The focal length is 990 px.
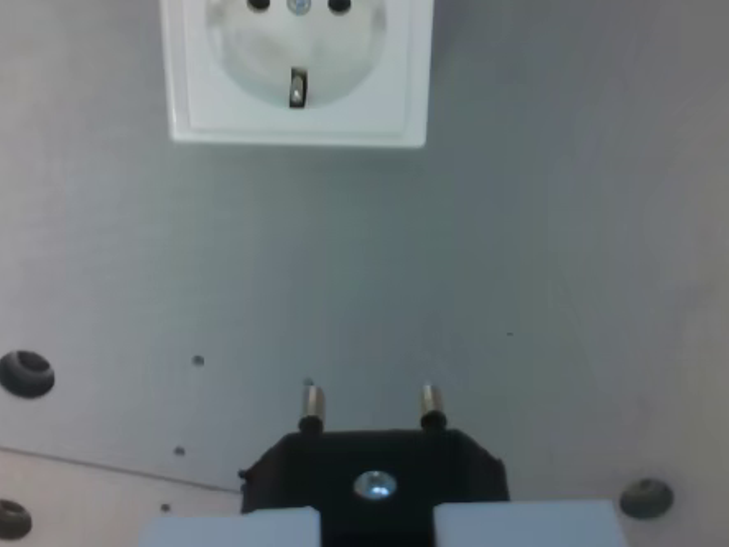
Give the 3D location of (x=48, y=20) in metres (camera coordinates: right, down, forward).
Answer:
(-0.085, -0.068, 0.267)

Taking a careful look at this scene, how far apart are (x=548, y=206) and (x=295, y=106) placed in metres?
0.099

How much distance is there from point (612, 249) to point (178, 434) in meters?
0.152

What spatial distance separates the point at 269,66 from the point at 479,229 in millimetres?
91

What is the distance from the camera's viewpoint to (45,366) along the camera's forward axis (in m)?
0.318

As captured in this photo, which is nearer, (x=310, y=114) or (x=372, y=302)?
(x=310, y=114)

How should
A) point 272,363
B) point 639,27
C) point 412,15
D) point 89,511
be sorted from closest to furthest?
point 412,15 → point 639,27 → point 272,363 → point 89,511

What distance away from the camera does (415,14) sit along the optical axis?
0.221 metres

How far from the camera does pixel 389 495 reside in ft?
0.365

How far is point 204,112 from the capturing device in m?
0.229

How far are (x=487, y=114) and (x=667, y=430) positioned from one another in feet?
0.420

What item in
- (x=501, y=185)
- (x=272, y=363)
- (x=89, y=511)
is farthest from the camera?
(x=89, y=511)

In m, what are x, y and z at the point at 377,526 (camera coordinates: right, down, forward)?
(0.001, 0.027, 0.108)

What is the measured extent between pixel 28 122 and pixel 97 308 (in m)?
0.061

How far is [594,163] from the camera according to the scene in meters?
0.289

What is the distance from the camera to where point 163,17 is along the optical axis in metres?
0.220

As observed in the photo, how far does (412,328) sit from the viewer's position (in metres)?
0.313

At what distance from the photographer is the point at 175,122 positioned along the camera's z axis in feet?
0.758

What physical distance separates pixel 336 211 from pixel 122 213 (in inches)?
2.48

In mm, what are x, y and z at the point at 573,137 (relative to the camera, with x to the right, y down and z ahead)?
(60, -39, 285)

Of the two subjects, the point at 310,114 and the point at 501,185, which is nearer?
the point at 310,114

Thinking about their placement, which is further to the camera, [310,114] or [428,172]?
[428,172]

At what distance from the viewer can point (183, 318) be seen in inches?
12.22
